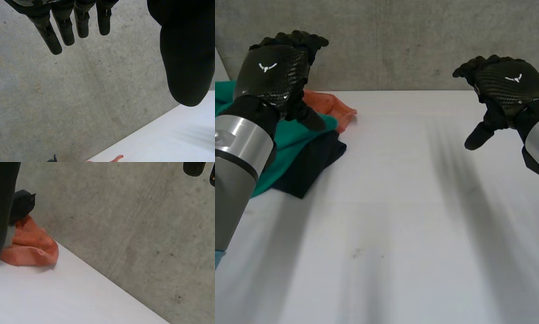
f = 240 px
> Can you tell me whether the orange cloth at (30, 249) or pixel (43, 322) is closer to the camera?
pixel (43, 322)
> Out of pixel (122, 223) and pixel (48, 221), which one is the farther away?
pixel (48, 221)
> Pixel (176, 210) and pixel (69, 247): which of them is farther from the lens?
pixel (69, 247)
